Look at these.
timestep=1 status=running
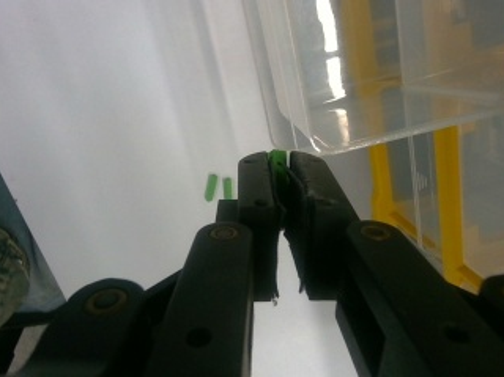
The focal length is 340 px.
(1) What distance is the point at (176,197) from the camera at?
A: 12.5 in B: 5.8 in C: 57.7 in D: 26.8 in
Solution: A
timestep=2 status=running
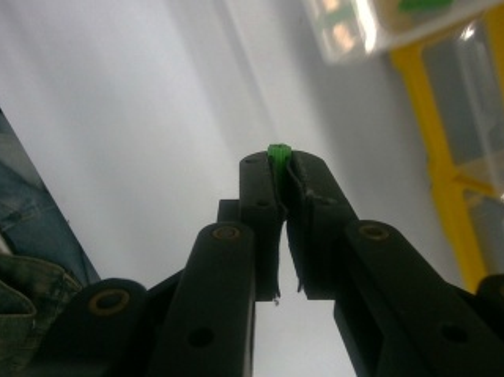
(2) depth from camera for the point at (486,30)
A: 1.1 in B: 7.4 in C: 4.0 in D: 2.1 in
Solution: B
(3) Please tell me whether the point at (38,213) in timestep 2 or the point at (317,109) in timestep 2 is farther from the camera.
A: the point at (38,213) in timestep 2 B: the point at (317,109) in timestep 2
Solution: A
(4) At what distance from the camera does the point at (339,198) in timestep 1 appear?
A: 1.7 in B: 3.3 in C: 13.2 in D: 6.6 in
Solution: B
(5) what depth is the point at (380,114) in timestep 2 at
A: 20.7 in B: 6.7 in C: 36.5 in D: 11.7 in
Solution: D
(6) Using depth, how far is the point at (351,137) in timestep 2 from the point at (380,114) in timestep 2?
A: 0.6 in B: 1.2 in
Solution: B
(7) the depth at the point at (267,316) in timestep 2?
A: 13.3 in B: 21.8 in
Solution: A
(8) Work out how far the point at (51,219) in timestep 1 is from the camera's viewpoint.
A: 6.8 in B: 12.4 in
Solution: B
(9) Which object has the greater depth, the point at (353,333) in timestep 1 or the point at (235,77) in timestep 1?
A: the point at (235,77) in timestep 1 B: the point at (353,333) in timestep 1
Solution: A
